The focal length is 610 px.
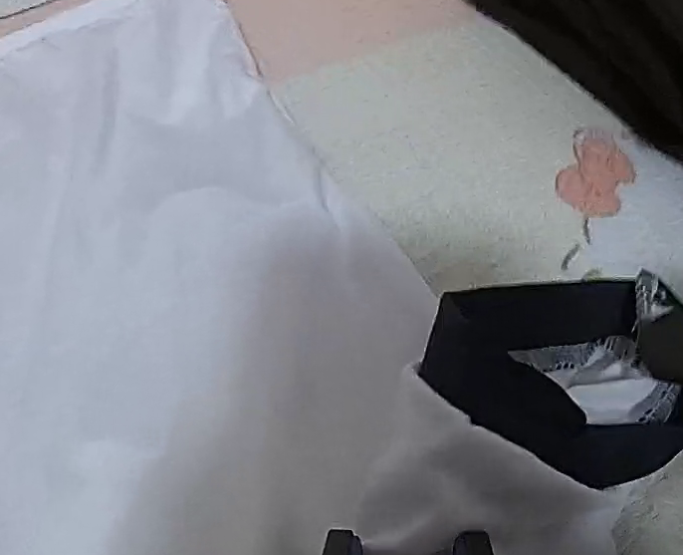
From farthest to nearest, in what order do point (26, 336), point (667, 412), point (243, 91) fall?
point (243, 91)
point (26, 336)
point (667, 412)

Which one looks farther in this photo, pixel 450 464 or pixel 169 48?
pixel 169 48

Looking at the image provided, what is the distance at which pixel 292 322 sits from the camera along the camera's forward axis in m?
0.167

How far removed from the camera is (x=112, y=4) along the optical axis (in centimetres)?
30.1

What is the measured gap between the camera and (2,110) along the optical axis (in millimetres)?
250

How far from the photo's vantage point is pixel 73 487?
0.459ft

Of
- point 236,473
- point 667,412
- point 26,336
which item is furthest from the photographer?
point 26,336

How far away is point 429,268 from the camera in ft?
0.645

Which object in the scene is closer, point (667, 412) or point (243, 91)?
point (667, 412)

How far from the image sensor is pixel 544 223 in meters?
0.211

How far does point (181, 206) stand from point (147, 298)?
37 mm

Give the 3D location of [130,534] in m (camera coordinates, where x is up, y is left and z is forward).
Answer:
(-0.059, 0.052, 0.131)

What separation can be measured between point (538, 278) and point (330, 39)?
16.9 cm

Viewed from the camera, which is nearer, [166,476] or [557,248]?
[166,476]

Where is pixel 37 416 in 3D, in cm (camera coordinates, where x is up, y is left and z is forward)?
(-3.5, 8.6, 15.4)

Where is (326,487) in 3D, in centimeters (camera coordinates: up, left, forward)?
(-4.9, 0.4, 13.8)

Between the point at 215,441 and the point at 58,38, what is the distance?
24.8 centimetres

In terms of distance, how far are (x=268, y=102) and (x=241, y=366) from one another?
0.121 m

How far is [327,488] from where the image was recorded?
13.8cm

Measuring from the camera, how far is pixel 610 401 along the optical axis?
0.121 meters

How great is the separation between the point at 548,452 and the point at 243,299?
0.095 m

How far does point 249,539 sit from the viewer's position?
129mm

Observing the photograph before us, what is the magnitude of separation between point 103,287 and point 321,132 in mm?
107
